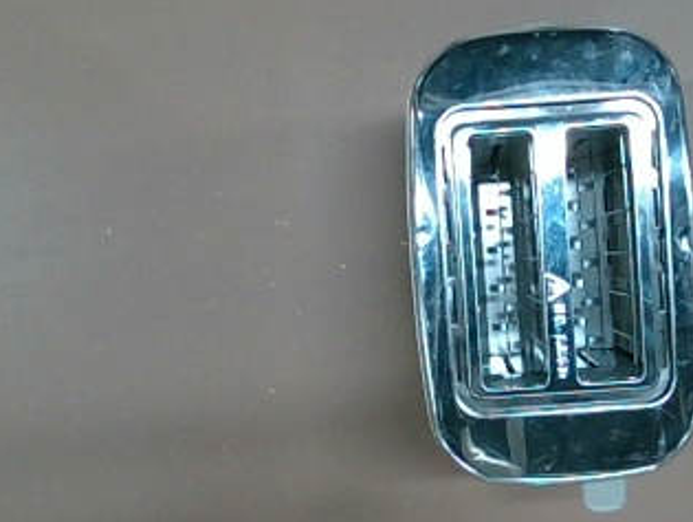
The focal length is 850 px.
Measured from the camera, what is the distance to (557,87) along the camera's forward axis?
0.449 m

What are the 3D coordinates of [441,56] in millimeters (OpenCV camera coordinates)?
(52, -110, 462)

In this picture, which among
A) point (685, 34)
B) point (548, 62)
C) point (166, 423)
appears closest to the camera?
point (548, 62)

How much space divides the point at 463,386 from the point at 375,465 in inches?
8.41

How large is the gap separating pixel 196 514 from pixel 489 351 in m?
0.310

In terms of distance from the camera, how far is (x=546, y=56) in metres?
0.451

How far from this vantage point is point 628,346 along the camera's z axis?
18.41 inches

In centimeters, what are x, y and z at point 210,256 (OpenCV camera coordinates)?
(-10.2, -0.2, 66.3)

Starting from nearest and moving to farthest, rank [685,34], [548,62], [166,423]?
1. [548,62]
2. [685,34]
3. [166,423]

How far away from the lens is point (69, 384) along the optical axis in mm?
677

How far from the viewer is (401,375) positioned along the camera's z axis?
25.35 inches

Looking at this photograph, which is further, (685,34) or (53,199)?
(53,199)

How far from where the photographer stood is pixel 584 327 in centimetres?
48.8

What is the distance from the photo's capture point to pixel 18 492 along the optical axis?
683 mm

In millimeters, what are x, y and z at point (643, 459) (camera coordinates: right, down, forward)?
(162, 108, 445)

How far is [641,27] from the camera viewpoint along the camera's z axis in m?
0.619

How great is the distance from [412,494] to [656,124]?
13.42 inches

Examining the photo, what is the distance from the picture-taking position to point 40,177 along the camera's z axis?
67.9cm

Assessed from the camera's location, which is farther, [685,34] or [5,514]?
[5,514]

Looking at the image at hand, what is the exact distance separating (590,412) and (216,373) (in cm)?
31.5

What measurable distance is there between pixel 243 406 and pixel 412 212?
0.869 feet

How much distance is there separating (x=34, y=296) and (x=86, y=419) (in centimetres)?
10.3

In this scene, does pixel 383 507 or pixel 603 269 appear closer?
pixel 603 269
